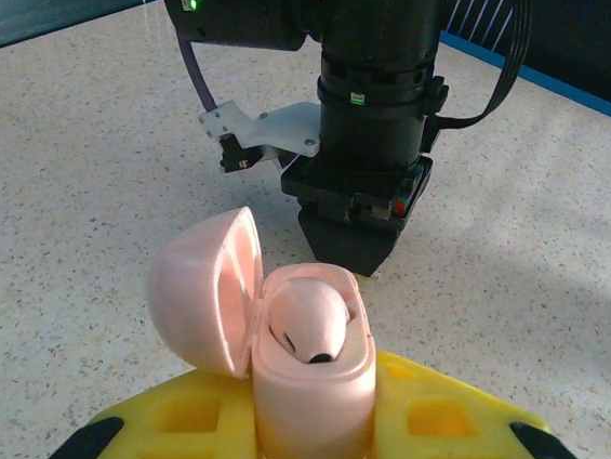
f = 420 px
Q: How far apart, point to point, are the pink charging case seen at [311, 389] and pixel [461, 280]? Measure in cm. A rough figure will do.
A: 28
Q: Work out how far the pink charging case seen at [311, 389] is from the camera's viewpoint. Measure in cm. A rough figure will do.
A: 6
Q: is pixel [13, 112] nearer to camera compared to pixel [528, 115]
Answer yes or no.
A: yes
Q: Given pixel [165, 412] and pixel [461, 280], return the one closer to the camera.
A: pixel [165, 412]
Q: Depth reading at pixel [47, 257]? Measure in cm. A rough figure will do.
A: 28
